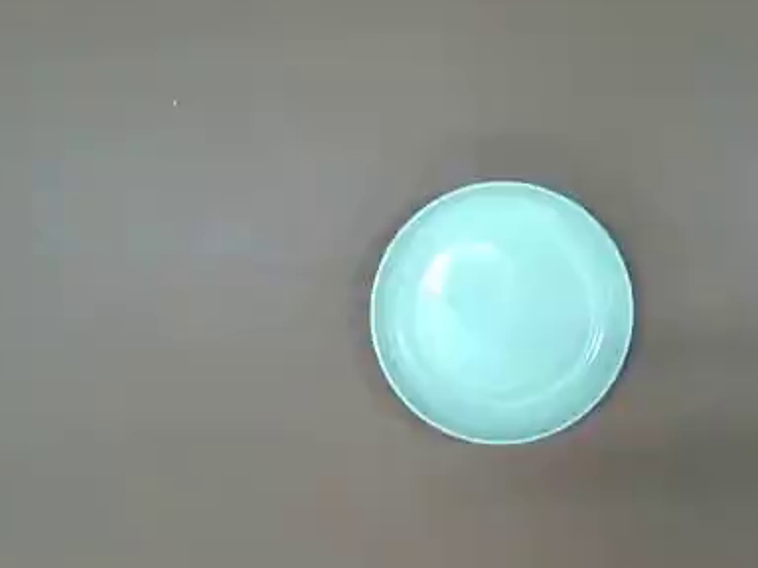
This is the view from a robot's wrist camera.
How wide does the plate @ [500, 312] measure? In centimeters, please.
My estimate is 20.2 cm.
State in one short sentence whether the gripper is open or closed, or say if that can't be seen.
No gripper is visible in the photo, so its state can't be seen.
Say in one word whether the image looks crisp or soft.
Soft
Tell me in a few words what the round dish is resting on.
A plain grey surface
